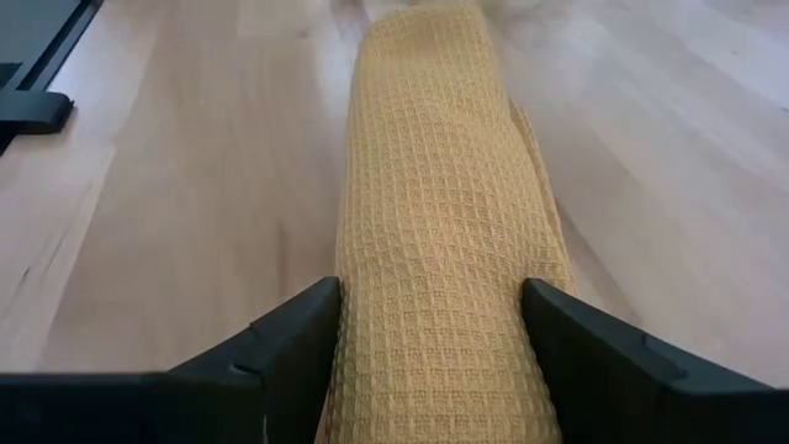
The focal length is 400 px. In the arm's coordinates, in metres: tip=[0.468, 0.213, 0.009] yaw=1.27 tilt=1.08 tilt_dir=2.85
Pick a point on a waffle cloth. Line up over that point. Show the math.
Waffle cloth: at (450, 233)
Spot straight below the gripper: (433, 291)
Error right in the picture ≈ 0.005 m
Error up in the picture ≈ 0.011 m
Picture right, in the arm's axes = (cos(yaw), sin(yaw)) = (cos(1.27), sin(1.27)) = (0.296, 0.955)
Picture up, in the arm's axes = (-sin(yaw), cos(yaw)) = (-0.955, 0.296)
Move = error right * picture right + error up * picture up = 0.005 * (0.296, 0.955) + 0.011 * (-0.955, 0.296) = (-0.009, 0.008) m
Target = tip + move = (0.468, 0.213) + (-0.009, 0.008) = (0.459, 0.221) m
Distance to move = sqrt((-0.009)^2 + 0.008^2) = 0.012 m
Lined up before moving (within 0.02 m)? 0.012 < 0.02, so yes
